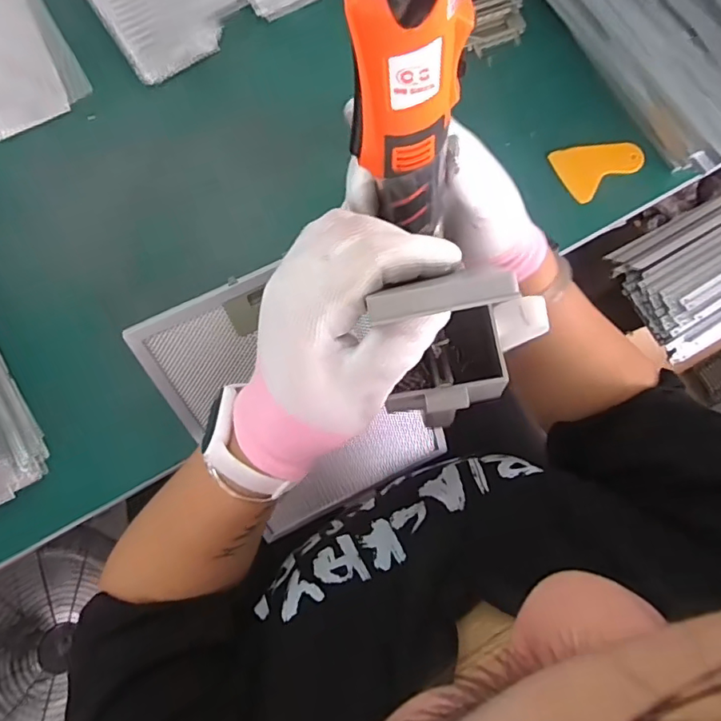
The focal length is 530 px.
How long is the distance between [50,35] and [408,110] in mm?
661

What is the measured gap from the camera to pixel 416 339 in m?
0.217

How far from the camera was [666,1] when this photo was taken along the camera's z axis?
1.700 ft

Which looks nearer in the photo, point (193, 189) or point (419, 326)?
point (419, 326)

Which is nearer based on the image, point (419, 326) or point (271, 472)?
point (419, 326)

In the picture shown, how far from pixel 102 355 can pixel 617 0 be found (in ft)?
2.254

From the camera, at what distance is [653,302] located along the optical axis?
0.727 m

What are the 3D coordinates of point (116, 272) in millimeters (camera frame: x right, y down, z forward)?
(-290, -105, 629)

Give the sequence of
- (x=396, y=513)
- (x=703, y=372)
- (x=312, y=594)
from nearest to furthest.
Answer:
(x=312, y=594)
(x=396, y=513)
(x=703, y=372)

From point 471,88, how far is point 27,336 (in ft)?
1.967

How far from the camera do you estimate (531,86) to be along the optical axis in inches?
26.20

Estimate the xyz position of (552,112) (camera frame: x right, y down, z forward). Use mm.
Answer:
(241, -311, 664)

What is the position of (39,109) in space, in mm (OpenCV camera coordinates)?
(-382, -298, 630)

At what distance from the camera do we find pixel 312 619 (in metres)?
0.306

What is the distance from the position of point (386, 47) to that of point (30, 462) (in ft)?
1.744

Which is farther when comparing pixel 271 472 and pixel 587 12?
pixel 587 12

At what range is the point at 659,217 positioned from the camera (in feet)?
3.511

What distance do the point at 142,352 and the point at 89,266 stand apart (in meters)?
0.221

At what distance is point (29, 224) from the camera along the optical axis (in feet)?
1.941

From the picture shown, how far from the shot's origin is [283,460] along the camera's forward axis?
0.914 ft

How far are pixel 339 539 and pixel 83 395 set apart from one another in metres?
0.393

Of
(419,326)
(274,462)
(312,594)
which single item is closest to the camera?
(419,326)

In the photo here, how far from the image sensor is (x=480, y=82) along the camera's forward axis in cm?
66.6
